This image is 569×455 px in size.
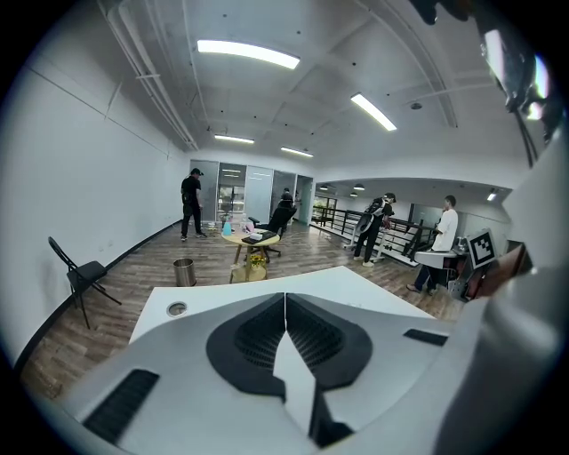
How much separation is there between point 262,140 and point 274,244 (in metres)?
4.378

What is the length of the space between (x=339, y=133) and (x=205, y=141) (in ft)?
16.369

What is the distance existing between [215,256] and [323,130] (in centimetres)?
509.4

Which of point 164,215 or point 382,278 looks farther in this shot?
point 164,215

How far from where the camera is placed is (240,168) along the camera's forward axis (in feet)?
16.137

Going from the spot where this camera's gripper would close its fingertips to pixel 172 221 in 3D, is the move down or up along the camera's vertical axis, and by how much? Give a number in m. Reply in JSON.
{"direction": "up", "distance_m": 0.280}

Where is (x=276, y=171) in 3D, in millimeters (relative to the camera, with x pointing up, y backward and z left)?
(2431, -5473, 375)

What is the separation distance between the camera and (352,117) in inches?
115.58

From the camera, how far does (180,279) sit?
1.302 m

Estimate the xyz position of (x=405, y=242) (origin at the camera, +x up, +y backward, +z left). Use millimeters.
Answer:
(-374, -2966, -3347)

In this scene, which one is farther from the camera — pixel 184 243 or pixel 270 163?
pixel 270 163

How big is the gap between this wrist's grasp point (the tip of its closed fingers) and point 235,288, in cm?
44.5

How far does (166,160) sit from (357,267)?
5.446 meters

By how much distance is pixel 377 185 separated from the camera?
432.2 cm

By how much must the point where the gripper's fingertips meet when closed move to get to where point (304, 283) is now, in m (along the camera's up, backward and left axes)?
(-0.185, -0.449, -0.078)

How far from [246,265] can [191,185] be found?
2.724 m

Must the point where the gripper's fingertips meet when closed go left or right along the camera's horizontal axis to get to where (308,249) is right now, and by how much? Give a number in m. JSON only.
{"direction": "right", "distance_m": 0.558}

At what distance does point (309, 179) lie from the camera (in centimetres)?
610.9

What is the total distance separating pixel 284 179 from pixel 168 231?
476.9cm

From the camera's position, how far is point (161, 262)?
169.0 centimetres

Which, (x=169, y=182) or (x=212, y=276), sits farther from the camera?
(x=169, y=182)

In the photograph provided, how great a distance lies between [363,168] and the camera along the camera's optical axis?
3752mm

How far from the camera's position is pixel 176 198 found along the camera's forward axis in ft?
12.525

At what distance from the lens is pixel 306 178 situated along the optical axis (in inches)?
240.44

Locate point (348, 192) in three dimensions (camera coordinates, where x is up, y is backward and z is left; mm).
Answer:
(1625, -5556, -2862)

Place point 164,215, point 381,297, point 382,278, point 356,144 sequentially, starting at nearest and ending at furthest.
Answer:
1. point 381,297
2. point 382,278
3. point 164,215
4. point 356,144

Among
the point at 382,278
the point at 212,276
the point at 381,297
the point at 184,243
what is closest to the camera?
the point at 381,297
